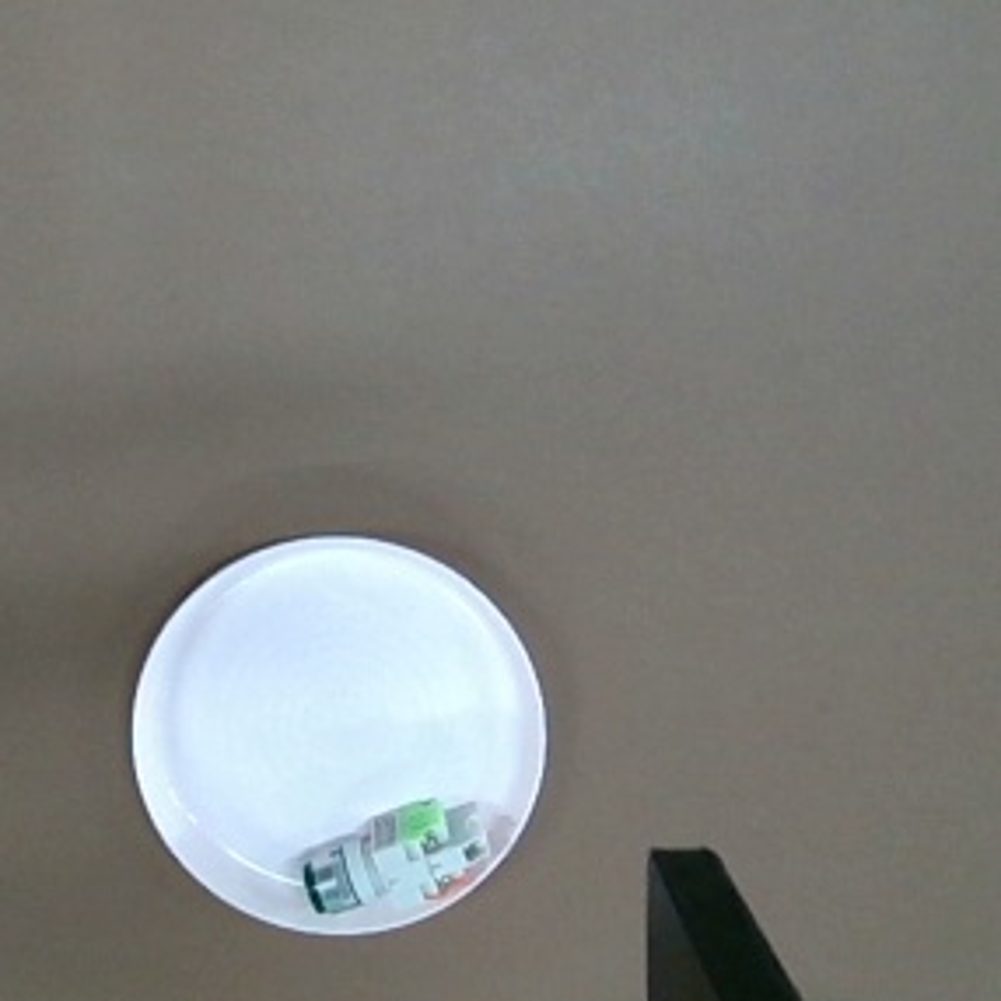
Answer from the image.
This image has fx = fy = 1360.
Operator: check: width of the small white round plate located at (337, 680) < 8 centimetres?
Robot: no
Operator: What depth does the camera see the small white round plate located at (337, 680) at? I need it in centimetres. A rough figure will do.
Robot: 61 centimetres
